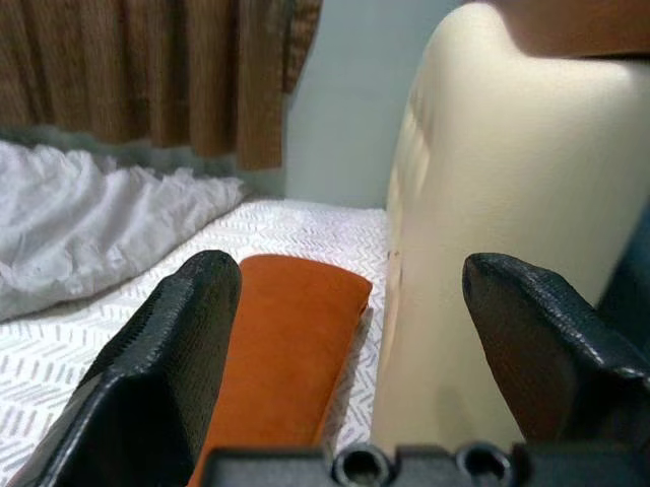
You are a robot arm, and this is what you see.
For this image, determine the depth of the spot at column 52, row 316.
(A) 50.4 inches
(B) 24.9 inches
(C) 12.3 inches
(B) 24.9 inches
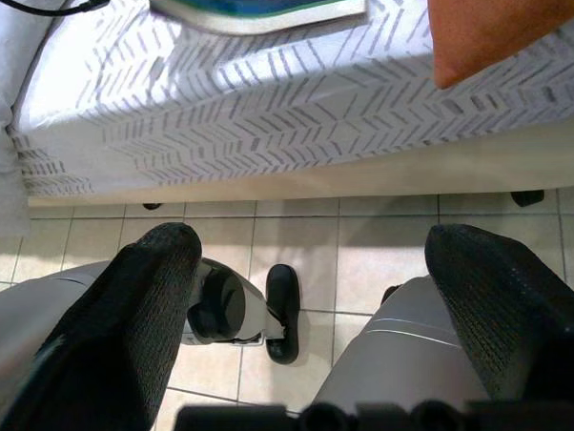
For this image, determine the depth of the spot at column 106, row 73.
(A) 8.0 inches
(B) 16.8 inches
(B) 16.8 inches
